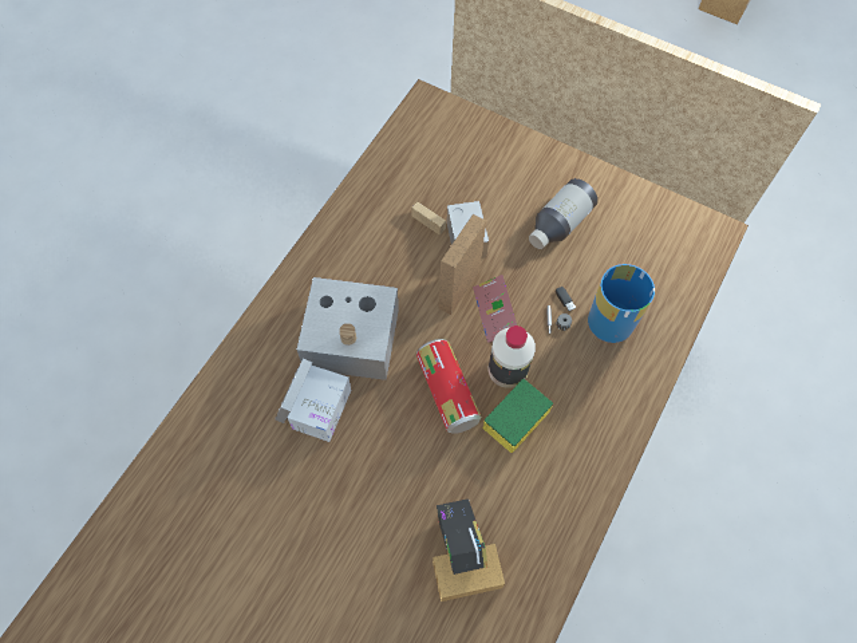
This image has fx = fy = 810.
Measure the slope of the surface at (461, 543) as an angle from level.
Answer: 38°
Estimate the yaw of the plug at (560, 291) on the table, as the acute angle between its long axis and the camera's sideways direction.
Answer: 63°
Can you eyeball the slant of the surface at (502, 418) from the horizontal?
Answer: 0°
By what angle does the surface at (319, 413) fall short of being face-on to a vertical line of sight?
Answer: 0°
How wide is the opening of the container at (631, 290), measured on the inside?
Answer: 7.4 centimetres
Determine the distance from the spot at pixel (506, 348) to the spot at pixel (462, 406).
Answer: 10.4 centimetres
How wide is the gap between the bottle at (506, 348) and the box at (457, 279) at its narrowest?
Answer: 9.5 centimetres
